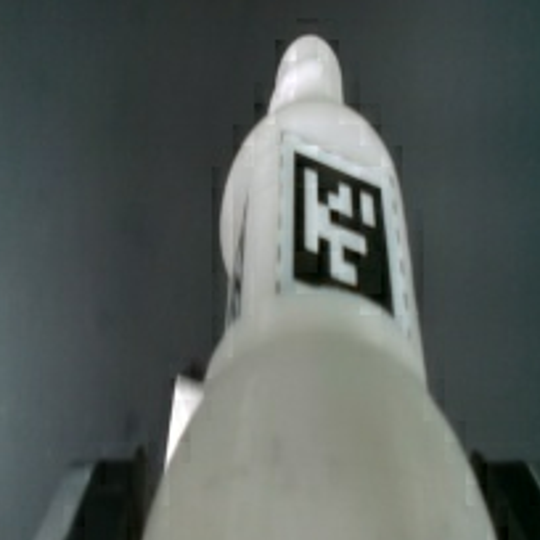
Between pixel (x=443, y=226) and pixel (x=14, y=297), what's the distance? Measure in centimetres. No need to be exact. Roughly 23 cm
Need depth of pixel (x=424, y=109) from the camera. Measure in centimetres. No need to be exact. Roughly 23 cm
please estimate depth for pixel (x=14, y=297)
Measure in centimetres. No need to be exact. Roughly 21 cm
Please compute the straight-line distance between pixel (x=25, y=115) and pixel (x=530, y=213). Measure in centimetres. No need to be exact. Roughly 28 cm
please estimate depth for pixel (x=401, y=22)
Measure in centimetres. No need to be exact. Roughly 23 cm
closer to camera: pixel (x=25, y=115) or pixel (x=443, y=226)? Pixel (x=25, y=115)
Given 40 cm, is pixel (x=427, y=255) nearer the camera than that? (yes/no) Yes
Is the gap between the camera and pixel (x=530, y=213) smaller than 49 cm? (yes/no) Yes
